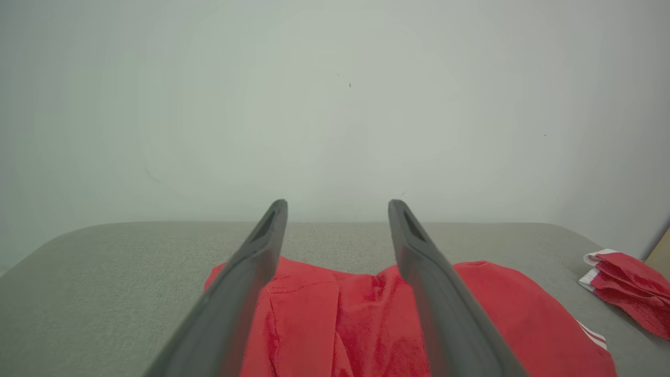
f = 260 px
nearest pick (the point at (179, 352), the point at (127, 283)) ... The point at (179, 352)
depth order the point at (124, 242) vs the point at (168, 159) - farther ... The point at (168, 159)
the point at (453, 175) vs the point at (284, 280) farther ... The point at (453, 175)
